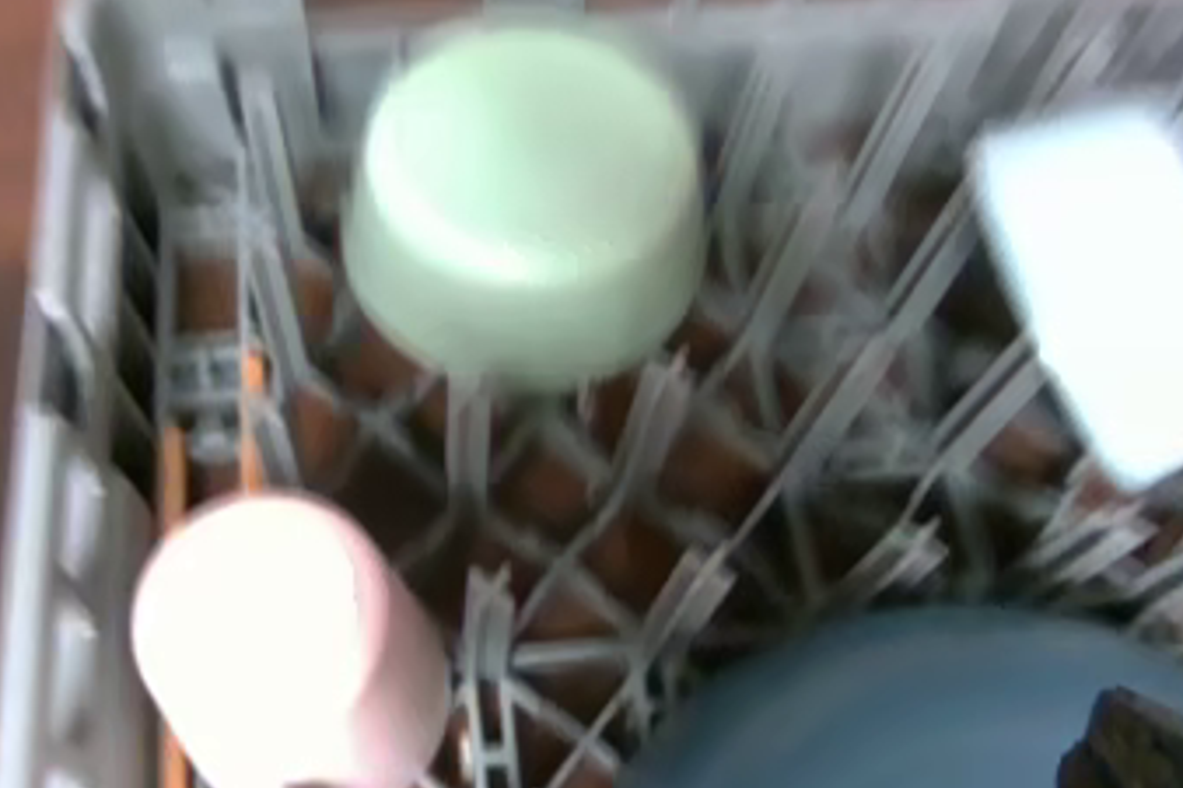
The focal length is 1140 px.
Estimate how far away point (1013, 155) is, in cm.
32.0
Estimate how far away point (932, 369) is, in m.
0.389
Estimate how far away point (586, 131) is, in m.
0.334
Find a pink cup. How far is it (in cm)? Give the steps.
Pixel: (285, 635)
Edges: (182, 743), (398, 581)
Apparent span = sqrt((398 - 182)**2 + (743 - 581)**2) = 270 px
Real span ~ 5.9 cm
Depth = focal length * real span / apparent span = 1140 * 5.9 / 270 = 24.9 cm
